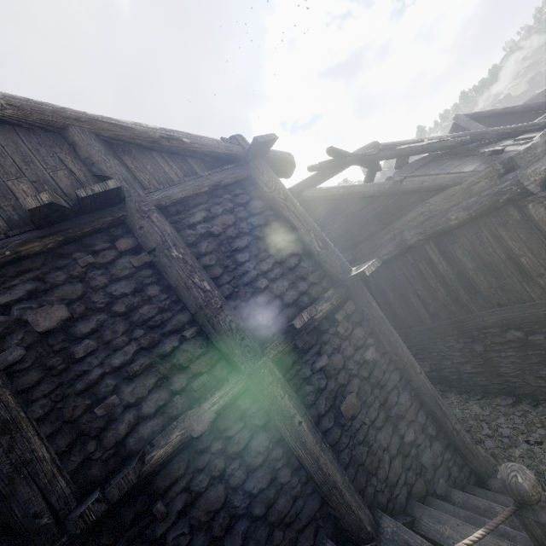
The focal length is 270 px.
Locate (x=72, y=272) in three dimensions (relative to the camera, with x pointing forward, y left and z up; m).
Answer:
(3.38, 2.48, 0.01)

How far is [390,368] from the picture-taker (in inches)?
197

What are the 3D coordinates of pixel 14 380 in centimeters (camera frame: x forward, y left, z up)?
(281, 265, -111)

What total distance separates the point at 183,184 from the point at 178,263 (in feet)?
4.65

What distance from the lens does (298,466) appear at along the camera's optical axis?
3639 mm

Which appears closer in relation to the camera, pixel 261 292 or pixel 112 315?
pixel 112 315

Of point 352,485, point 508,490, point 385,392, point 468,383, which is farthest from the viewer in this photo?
point 468,383

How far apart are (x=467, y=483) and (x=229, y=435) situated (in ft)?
15.2

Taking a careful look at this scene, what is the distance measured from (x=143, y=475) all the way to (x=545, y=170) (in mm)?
8564

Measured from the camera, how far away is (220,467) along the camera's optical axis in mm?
3270

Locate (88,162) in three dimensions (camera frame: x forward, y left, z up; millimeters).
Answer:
(3877, 2623, 1569)

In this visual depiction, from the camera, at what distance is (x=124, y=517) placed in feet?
9.09

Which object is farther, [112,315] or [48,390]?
[112,315]

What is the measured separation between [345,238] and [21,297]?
25.9 feet

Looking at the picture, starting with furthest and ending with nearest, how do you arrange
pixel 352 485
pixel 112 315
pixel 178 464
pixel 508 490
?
pixel 352 485, pixel 112 315, pixel 178 464, pixel 508 490

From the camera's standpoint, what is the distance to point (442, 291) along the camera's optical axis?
22.8 ft

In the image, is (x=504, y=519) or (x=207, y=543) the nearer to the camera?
(x=504, y=519)

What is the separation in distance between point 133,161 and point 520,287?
7.71 meters

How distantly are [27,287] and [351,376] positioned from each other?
180 inches

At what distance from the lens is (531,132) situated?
25.8ft

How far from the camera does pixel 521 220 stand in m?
5.27

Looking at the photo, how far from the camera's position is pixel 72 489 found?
2.67 metres

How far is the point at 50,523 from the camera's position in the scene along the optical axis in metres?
2.48
